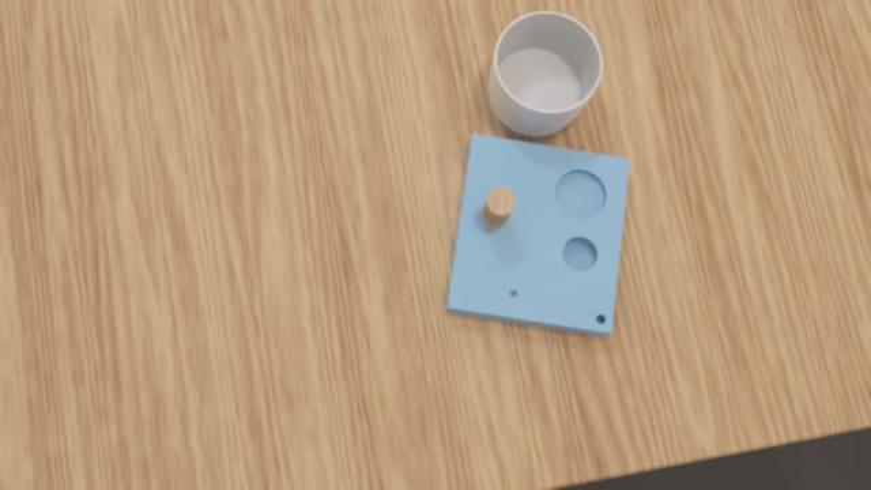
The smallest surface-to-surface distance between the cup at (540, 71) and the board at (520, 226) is 0.9 cm.
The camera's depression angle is 76 deg.
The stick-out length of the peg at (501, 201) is 3.7 cm.
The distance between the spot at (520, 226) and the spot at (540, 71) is 12.6 cm.
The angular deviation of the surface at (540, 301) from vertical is 90 deg.
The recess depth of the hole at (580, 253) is 1.3 cm.
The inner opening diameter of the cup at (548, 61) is 7.4 cm.
